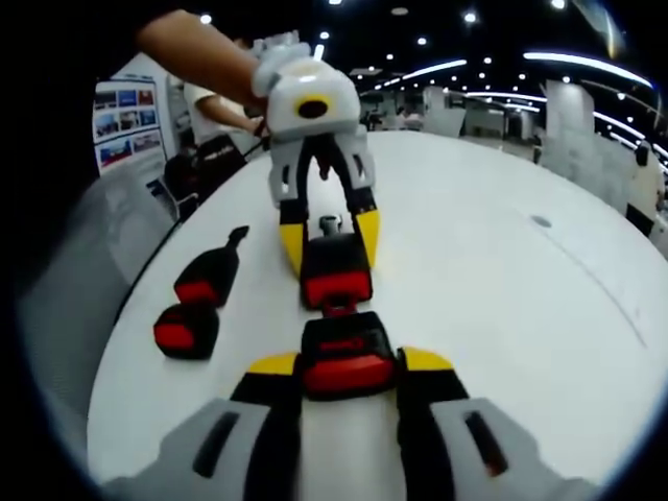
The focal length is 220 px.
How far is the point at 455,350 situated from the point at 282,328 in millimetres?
119

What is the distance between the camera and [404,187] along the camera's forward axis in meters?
0.364

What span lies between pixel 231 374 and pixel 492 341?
17.6cm

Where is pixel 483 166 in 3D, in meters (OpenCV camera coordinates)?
(0.400, -0.252, 0.494)

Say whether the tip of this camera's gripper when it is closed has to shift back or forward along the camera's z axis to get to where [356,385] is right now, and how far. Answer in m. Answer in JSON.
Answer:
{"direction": "back", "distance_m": 0.033}

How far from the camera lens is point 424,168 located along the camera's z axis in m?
0.473

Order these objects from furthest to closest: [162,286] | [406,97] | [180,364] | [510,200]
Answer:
[406,97] > [510,200] > [162,286] > [180,364]

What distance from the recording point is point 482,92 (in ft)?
11.543

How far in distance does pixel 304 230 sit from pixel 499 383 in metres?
0.183

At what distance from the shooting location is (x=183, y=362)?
0.121 m

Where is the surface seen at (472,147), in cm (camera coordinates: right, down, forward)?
(59.9, -49.8, 80.1)

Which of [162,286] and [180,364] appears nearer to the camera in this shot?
[180,364]

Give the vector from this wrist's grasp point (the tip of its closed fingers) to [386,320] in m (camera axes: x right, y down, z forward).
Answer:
(0.026, -0.016, 0.019)

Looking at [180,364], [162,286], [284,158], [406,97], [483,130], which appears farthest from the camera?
[406,97]

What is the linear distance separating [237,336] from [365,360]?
10.3 cm

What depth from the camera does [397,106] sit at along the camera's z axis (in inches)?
195.02

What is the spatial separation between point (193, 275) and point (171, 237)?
257mm

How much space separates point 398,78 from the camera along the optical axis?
4.428 metres

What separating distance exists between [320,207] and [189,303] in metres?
0.228

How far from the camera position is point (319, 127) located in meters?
0.147

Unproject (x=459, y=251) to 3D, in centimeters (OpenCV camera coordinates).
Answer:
(11.7, -0.4, 19.8)

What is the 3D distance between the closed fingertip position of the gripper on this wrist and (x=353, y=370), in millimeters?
34

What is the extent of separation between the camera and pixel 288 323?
152mm

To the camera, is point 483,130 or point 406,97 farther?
point 406,97

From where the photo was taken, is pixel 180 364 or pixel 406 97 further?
pixel 406 97

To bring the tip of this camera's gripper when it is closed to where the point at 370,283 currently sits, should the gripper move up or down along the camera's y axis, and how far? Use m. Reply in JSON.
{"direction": "up", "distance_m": 0.042}

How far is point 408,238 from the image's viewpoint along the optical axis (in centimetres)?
22.7
